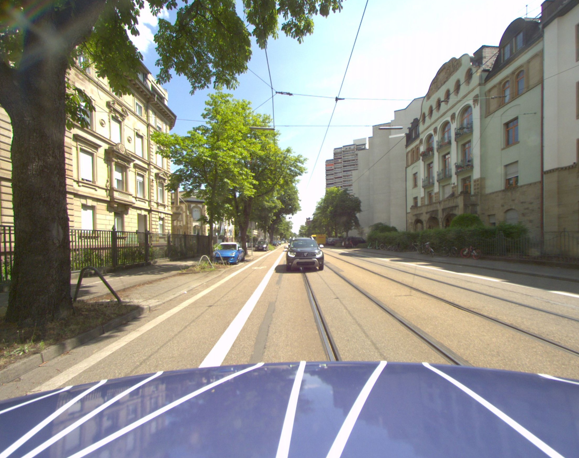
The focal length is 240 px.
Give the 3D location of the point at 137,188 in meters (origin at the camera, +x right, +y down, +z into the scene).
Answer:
(-14.30, -3.77, 23.79)

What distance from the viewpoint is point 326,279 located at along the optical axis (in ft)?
31.1

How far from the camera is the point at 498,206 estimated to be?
1941cm

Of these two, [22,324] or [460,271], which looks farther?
[460,271]

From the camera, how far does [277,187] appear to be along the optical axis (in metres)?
21.4

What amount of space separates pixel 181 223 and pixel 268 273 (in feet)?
109

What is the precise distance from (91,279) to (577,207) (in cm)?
2376

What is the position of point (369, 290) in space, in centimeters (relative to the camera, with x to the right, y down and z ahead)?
(255, 195, 734)

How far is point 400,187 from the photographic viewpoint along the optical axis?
137 feet

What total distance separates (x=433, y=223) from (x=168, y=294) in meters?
29.8

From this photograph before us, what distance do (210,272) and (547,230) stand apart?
21829 millimetres

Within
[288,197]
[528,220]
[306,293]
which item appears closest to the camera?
[306,293]

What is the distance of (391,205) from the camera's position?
138 feet

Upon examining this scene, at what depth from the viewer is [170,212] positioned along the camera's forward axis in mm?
28766

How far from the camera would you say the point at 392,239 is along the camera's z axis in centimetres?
2677

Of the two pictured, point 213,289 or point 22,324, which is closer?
point 22,324

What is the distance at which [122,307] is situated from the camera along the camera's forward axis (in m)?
6.32

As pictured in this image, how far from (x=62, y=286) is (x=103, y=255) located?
8.83 metres

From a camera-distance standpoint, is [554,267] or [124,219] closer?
[554,267]

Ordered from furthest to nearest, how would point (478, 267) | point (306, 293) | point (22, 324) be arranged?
point (478, 267) → point (306, 293) → point (22, 324)

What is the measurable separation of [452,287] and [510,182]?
18698 millimetres

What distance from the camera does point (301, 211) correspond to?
164 ft

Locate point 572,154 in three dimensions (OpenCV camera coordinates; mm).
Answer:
(17820, -4633, 14188)
